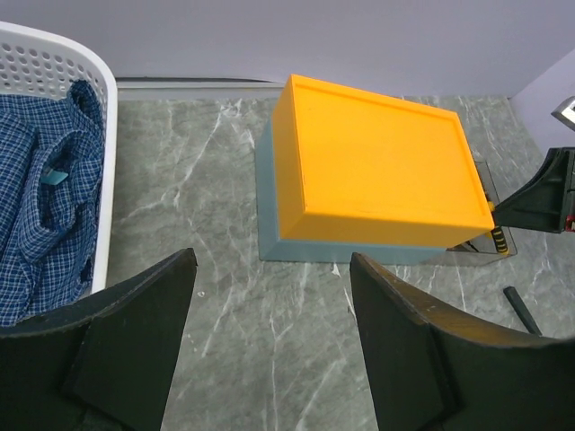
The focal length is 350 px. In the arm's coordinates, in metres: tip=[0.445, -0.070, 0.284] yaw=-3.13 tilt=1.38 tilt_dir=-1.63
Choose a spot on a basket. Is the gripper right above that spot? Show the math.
Basket: pixel (101, 85)
Spot straight below the gripper: (198, 345)
Offset right in the picture ≈ -0.143 m
Offset up in the picture ≈ 0.242 m
Picture right, in the arm's axes = (cos(yaw), sin(yaw)) = (cos(-3.13), sin(-3.13)) = (-1.000, -0.012)
Picture up, in the arm's axes = (-sin(yaw), cos(yaw)) = (0.012, -1.000)
Move = offset right × picture right + offset up × picture up = -0.143 × (-1.000, -0.012) + 0.242 × (0.012, -1.000) = (0.146, -0.240) m
New position = tip + move = (0.445, -0.070) + (0.146, -0.240) = (0.591, -0.310) m
Length of the move = √(0.146² + (-0.240)²) = 0.281 m
Lined up (within 0.02 m)? 0.281 ≥ 0.02, so no
